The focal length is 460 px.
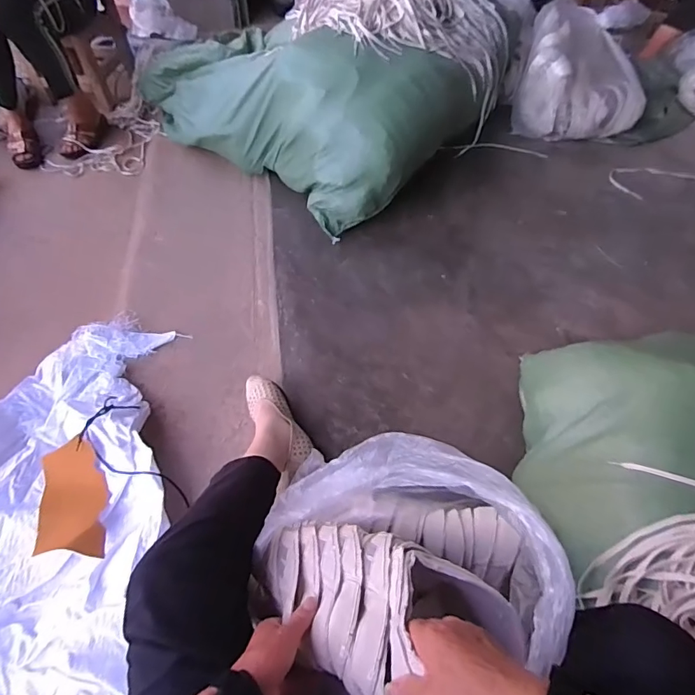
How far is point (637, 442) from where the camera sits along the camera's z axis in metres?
0.68

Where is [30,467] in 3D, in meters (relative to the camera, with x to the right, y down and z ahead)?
(-0.619, 0.234, 0.902)

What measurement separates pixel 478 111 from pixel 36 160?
151.1 centimetres

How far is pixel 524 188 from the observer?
1.52 meters

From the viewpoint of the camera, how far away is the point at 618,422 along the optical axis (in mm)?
708

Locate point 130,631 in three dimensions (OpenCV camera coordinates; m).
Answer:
(-0.235, 0.307, 0.500)

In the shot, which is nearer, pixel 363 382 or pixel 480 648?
pixel 480 648

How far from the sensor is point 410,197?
143.9 centimetres

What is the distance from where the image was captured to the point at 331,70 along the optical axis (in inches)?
45.19

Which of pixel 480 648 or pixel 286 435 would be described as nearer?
pixel 480 648

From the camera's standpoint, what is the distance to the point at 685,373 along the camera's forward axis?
26.93 inches

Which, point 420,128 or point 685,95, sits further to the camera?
point 685,95

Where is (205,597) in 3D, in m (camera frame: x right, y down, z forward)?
(-0.169, 0.298, 0.553)

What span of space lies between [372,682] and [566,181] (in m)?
1.61

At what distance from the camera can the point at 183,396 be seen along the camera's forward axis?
104.4 centimetres

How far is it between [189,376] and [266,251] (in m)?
0.44

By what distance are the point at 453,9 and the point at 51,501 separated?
1.58m

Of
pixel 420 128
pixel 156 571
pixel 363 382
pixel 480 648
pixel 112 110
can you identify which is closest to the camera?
pixel 480 648

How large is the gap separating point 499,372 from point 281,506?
24.95 inches

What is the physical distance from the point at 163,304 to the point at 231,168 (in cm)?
57.6

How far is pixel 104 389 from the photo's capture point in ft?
3.37

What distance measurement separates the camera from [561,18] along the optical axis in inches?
62.03

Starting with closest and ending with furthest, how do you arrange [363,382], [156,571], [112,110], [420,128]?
[156,571]
[363,382]
[420,128]
[112,110]
